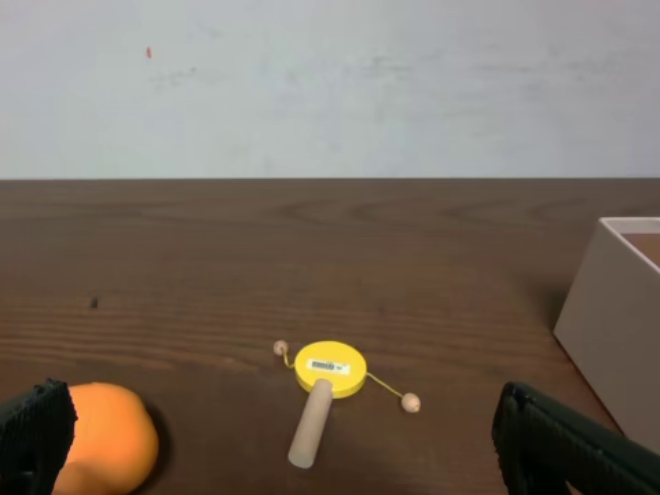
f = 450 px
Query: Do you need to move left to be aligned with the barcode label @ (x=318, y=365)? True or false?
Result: False
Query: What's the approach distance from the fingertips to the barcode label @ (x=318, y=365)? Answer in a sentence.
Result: The barcode label @ (x=318, y=365) lies ahead of the gripper tips, along the gripper axis, by 173 mm.
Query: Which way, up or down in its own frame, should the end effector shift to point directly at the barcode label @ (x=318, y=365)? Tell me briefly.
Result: Move down.
